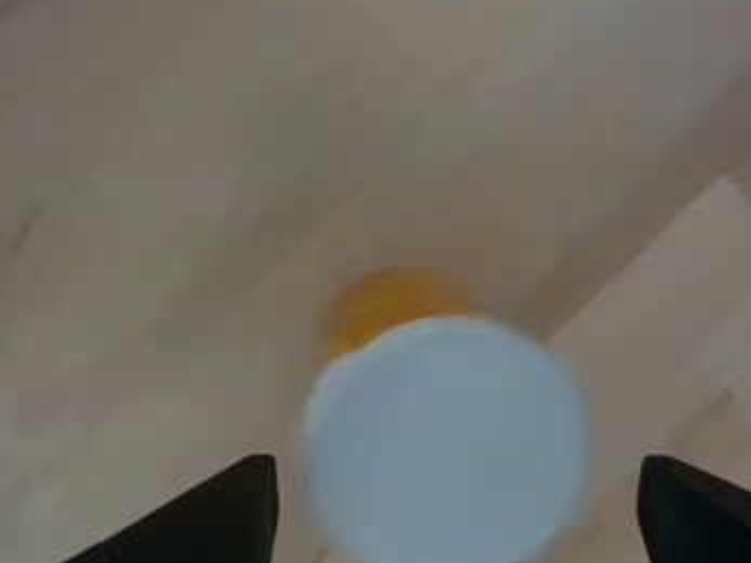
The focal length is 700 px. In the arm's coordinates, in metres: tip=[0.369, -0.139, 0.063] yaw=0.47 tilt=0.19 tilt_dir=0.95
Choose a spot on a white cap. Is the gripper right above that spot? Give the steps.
White cap: pixel (446, 449)
Spot straight below the gripper: (462, 481)
Offset right in the image ~ -0.003 m
Offset up in the image ~ 0.005 m
Image right, in the arm's axes = (cos(yaw), sin(yaw)) = (cos(0.47), sin(0.47)) = (0.892, 0.453)
Image up, in the arm's axes = (-sin(yaw), cos(yaw)) = (-0.453, 0.892)
Move = offset right * image right + offset up * image up = -0.003 * (0.892, 0.453) + 0.005 * (-0.453, 0.892) = (-0.005, 0.003) m
New position = tip + move = (0.369, -0.139) + (-0.005, 0.003) = (0.364, -0.136) m
Distance to move = sqrt((-0.005)**2 + 0.003**2) = 0.006 m
Lined up (within 0.02 m)? 0.006 < 0.02, so yes
